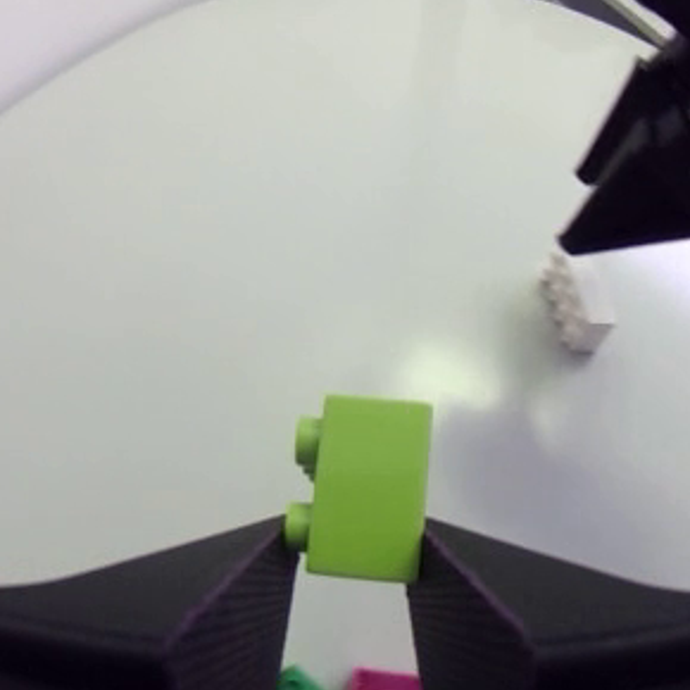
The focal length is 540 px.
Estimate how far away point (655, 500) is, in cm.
26.6
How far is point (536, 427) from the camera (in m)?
0.29
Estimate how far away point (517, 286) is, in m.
0.33
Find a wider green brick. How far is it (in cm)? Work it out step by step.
Position in the image: (362, 446)
Edge pixels: (349, 577), (367, 399)
Size in pixels = √((367 - 349)² + (577 - 399)²) = 179 px
True size ≈ 3.4 cm
Depth = focal length · true size / size in pixels = 540 · 3.4 / 179 = 10.3 cm
